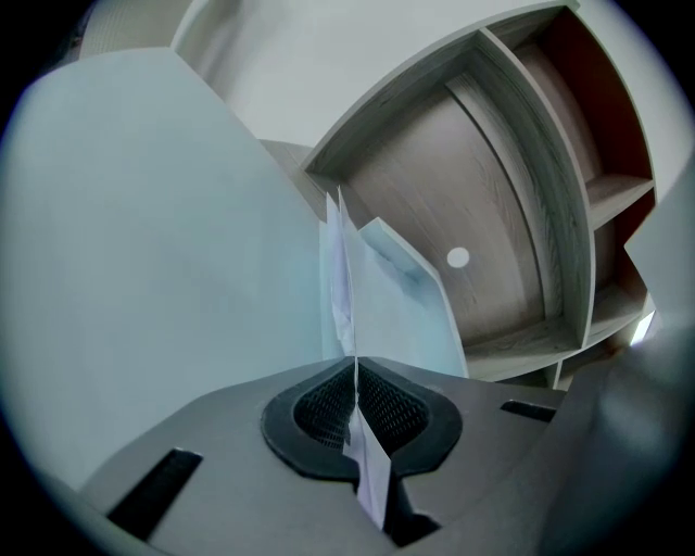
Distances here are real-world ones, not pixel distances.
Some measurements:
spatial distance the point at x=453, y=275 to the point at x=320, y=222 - 32.0 centimeters
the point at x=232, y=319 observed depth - 8.6 centimeters
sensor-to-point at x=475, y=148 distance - 20.4 centimeters
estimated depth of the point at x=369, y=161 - 29.1 centimeters
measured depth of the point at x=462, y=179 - 24.5 centimeters
